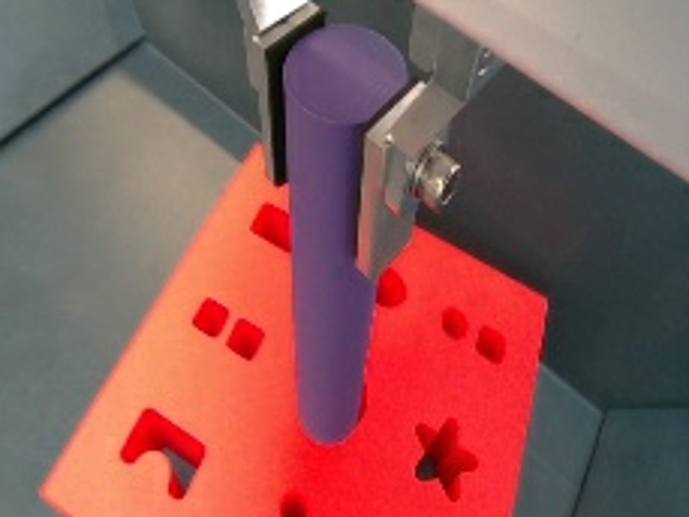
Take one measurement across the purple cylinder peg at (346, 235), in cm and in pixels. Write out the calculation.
Actual size: about 14.8 cm
Edge pixels: (346, 28), (346, 434)
Size in the image = 434 - 28 = 406 px
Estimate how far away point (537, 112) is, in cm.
28.5
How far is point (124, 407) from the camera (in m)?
0.267
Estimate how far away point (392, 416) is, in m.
0.277
